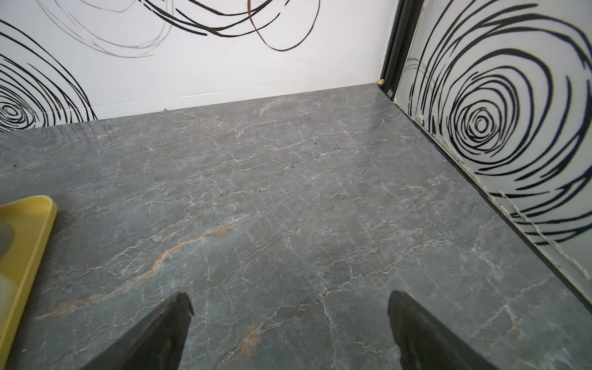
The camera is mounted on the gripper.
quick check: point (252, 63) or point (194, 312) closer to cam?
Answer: Point (194, 312)
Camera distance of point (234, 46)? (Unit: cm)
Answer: 38.1 cm
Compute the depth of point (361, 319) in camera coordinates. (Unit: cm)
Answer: 15.7 cm
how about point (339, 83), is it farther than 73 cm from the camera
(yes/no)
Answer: No
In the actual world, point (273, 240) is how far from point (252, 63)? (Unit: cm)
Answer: 34.1 cm
